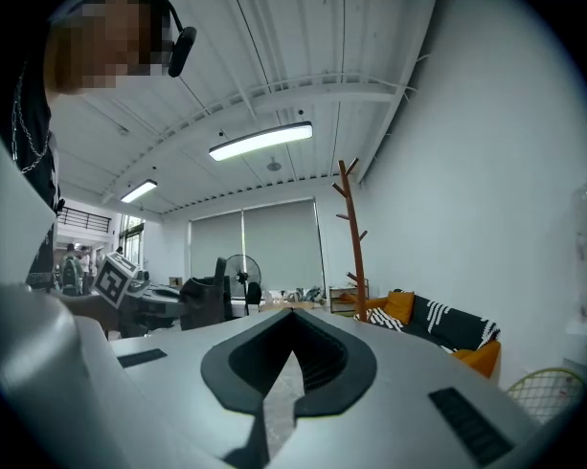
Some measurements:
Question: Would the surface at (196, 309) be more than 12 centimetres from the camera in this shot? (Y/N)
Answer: Y

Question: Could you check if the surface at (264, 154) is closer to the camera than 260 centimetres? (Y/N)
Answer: Y

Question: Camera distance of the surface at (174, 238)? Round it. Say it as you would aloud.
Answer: three hundred thirty-five centimetres

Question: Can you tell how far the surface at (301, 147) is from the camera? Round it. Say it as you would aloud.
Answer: two hundred one centimetres

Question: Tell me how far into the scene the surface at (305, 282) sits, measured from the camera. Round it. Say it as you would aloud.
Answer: two hundred eighty-five centimetres

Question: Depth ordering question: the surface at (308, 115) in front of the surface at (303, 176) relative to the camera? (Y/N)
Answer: Y

